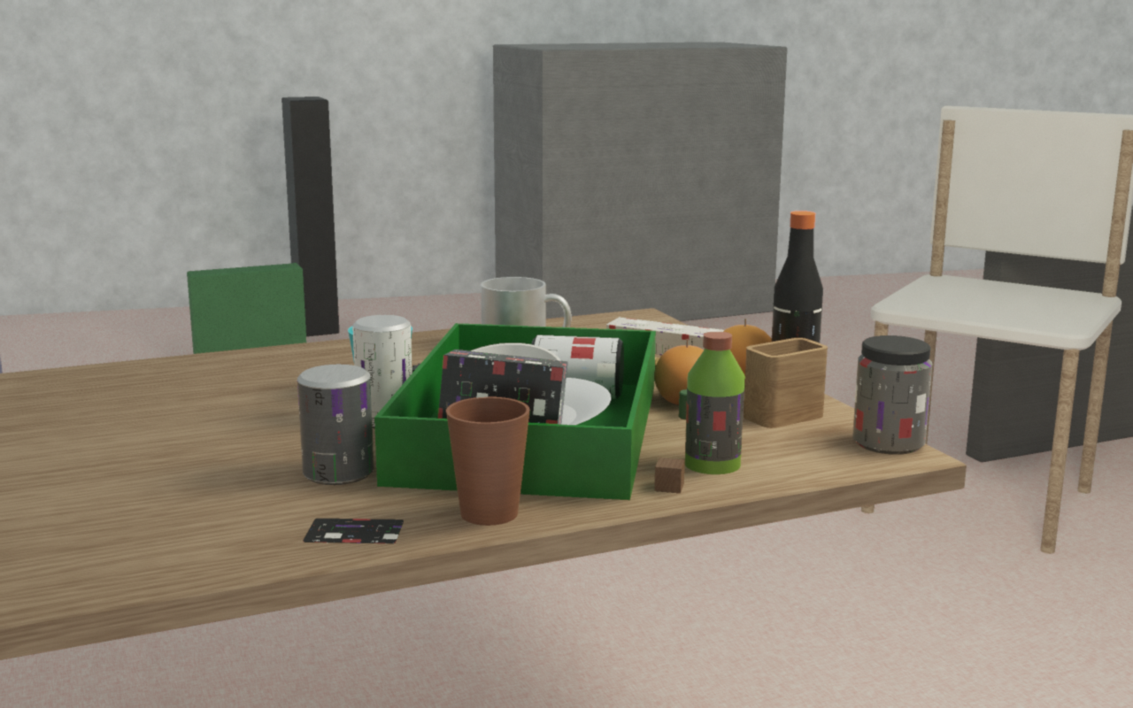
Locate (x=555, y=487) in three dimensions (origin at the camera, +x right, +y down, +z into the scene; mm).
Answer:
(-11, 134, 1258)

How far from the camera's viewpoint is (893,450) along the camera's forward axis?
137.1cm

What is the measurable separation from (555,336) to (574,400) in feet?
0.395

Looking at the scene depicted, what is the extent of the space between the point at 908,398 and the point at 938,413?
7.033 feet

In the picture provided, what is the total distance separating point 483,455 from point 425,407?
307 millimetres

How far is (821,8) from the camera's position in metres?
4.746

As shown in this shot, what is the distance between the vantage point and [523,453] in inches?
46.87

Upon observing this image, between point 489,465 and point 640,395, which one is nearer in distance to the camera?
point 489,465

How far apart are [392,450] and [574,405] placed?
253 millimetres

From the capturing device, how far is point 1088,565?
8.180 ft

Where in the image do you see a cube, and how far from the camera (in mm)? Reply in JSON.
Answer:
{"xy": [669, 475], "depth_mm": 1266}

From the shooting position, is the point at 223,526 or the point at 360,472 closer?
the point at 223,526

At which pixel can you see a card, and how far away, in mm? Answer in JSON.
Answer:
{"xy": [354, 531], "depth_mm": 1174}

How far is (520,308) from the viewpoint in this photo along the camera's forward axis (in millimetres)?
1703

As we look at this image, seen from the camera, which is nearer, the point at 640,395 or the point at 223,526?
the point at 223,526

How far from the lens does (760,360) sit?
4.763 feet

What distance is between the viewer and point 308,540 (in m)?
1.154

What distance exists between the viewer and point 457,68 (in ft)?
14.782

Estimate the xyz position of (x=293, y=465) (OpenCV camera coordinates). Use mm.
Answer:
(-292, 120, 1338)
